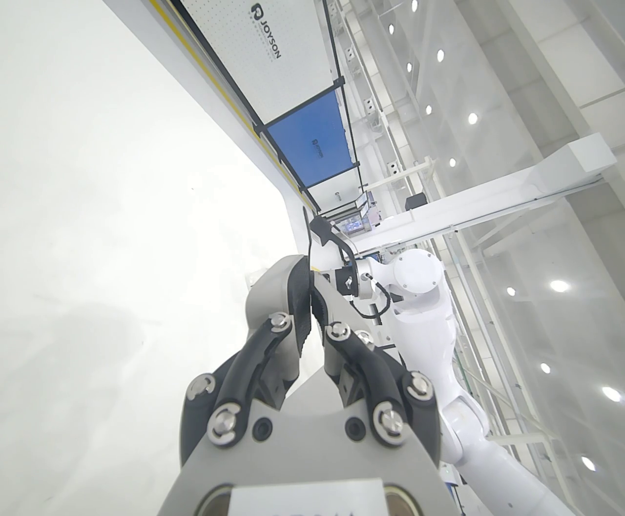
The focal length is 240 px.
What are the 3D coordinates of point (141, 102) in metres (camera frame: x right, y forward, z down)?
(-0.228, 0.290, -0.228)

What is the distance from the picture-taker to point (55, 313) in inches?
6.18

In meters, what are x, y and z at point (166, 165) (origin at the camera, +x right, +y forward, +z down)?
(-0.201, 0.303, -0.149)

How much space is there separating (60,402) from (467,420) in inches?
20.71

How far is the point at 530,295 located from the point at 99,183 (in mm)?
5919

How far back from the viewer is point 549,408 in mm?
3960

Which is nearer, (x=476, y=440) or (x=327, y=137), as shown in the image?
(x=476, y=440)

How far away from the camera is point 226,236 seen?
15.32 inches

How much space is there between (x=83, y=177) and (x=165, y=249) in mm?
94

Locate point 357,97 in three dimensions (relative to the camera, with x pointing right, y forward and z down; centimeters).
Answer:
(121.5, 566.5, -454.2)

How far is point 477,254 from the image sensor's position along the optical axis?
5.096 metres

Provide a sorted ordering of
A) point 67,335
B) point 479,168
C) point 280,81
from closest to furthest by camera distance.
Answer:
1. point 67,335
2. point 280,81
3. point 479,168

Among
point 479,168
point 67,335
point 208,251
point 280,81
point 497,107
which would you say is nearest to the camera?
point 67,335

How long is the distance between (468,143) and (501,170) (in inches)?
37.30

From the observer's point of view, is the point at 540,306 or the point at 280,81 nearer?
the point at 280,81

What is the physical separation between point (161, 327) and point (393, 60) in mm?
8146

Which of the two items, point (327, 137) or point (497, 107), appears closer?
point (327, 137)

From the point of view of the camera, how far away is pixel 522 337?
440.5cm

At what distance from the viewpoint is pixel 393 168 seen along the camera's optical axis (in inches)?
223.05

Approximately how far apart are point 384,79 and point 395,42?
0.786 m

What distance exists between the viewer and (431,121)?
5210mm

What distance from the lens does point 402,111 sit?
18.534ft

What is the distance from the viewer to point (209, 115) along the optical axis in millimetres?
1616
